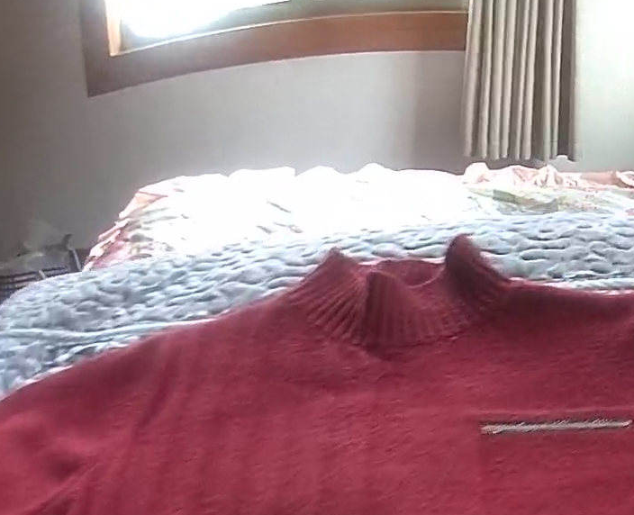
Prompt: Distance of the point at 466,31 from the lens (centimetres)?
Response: 170.1 cm

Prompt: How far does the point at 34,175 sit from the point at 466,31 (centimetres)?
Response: 176.0 cm

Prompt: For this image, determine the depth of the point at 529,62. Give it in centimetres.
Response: 154.8 cm

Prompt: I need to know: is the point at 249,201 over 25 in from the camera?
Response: yes

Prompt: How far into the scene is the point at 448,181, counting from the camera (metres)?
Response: 1.268 m

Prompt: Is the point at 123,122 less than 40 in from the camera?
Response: no

